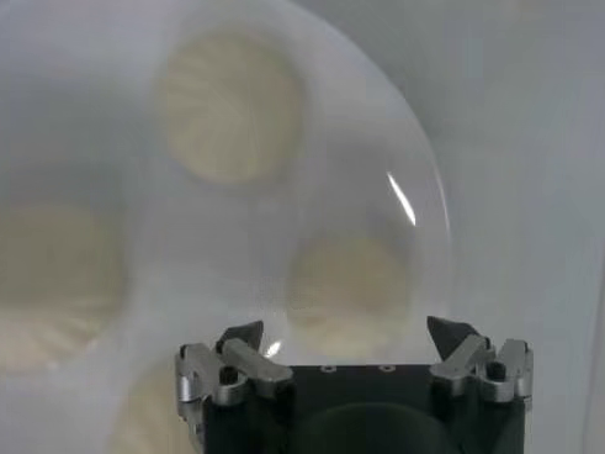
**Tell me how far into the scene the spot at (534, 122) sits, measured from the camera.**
The camera is separated from the spot at (534, 122) by 0.320 m.

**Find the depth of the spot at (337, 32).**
Seen from the camera, the spot at (337, 32) lies at a depth of 0.236 m.

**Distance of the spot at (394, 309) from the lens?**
From the look of it, the spot at (394, 309) is 0.277 m from the camera.

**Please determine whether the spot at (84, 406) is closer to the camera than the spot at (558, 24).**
yes

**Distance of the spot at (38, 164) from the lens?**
The spot at (38, 164) lies at roughly 0.217 m from the camera.

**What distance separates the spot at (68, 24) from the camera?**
Along the camera's viewing axis, the spot at (68, 24) is 0.204 m out.

